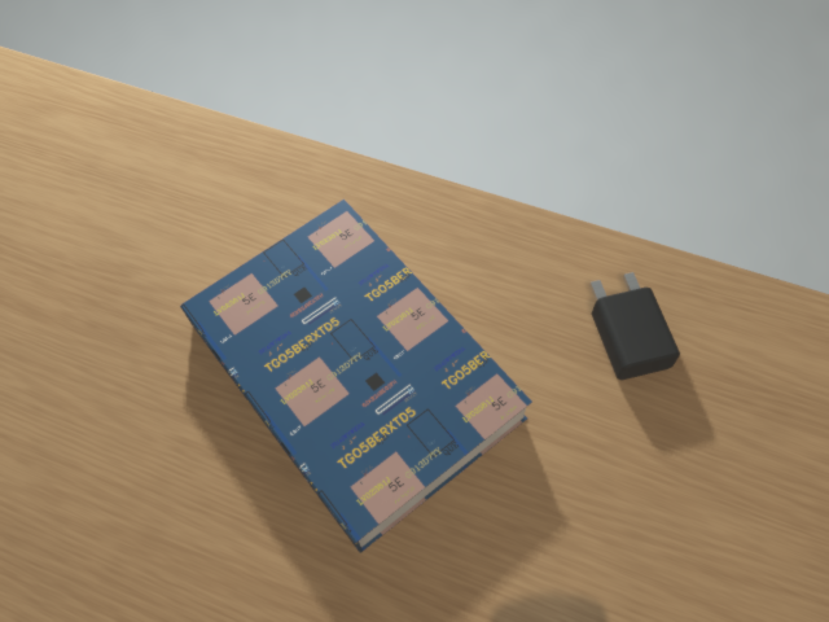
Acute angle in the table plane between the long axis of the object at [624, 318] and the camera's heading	10 degrees
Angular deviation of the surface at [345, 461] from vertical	90 degrees
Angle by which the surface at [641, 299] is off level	0 degrees
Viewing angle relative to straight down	28 degrees
